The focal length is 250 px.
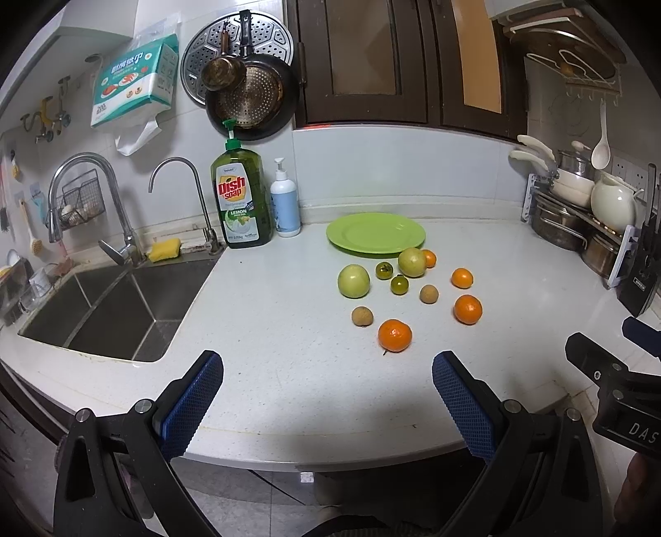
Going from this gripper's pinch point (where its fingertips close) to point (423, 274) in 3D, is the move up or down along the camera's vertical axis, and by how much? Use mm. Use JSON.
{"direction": "up", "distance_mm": 46}

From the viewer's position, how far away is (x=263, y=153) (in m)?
0.57

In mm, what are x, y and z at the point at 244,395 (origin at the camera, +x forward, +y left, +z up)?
(255, 93, -130)

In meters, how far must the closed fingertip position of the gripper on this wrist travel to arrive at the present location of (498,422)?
0.09

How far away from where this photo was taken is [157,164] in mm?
546

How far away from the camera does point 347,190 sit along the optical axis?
0.63m

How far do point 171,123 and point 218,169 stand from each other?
0.26 meters

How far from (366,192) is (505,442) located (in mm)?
654

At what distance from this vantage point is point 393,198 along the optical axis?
64.5 cm

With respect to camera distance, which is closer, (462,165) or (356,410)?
(356,410)

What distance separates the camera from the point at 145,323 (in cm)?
63.1

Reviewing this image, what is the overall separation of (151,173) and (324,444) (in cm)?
77.1

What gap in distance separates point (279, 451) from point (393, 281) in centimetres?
28.6

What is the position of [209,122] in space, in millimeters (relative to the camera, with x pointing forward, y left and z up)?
(501, 300, 402)

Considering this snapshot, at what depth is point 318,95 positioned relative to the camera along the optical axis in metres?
0.54

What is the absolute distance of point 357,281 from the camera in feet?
1.22

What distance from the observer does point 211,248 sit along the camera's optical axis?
1.961 feet

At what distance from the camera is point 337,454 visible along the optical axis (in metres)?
0.20

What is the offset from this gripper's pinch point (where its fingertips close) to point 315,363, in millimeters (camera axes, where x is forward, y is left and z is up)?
(161, 14, -64)

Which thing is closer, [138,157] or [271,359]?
[271,359]

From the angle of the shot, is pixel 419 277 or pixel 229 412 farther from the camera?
pixel 419 277

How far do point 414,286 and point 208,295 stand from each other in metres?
0.36

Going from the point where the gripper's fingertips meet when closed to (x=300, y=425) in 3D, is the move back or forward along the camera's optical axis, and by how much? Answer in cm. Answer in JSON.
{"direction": "forward", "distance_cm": 9.3}

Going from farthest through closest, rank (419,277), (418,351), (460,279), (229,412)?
(419,277), (460,279), (418,351), (229,412)

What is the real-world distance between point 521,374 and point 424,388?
0.448ft

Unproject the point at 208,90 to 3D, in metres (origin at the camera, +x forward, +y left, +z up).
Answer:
(0.424, 0.280, 0.448)

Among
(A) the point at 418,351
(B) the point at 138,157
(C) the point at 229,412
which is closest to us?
(C) the point at 229,412
